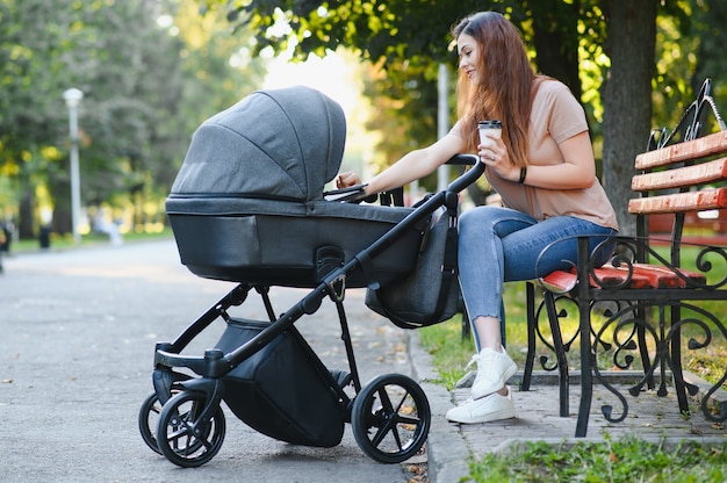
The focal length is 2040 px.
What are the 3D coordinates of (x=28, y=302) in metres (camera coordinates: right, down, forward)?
(-4.10, 0.75, 25.02)

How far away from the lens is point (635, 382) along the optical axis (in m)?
11.0

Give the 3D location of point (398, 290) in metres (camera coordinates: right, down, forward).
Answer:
(0.15, 0.21, 8.87)

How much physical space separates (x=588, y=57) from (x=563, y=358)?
46.8ft

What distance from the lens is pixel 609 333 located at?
1485cm

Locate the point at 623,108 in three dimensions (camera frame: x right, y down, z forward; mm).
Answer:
(2247, -1151, 17687)

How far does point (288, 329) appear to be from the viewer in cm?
836

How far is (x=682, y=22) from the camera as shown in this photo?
22.2 m

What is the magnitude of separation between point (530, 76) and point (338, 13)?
12.7 meters

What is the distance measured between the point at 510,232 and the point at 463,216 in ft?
1.01

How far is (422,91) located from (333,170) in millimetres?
33645

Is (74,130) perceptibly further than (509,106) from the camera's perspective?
Yes

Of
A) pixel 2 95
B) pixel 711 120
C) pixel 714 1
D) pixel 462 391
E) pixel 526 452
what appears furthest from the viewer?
pixel 2 95

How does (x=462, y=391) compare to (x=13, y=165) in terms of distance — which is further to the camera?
(x=13, y=165)

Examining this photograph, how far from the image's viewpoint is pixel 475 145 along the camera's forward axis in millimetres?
9439

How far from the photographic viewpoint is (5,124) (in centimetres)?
6258

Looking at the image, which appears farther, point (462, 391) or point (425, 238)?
point (462, 391)

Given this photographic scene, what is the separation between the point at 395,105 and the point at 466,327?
33941 millimetres

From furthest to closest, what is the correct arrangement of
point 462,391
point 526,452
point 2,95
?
point 2,95 > point 462,391 > point 526,452

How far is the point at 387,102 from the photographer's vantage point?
2153 inches

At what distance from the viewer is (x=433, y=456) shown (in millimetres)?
7867

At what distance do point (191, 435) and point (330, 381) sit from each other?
0.68 meters

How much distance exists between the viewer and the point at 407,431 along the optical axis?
32.2ft
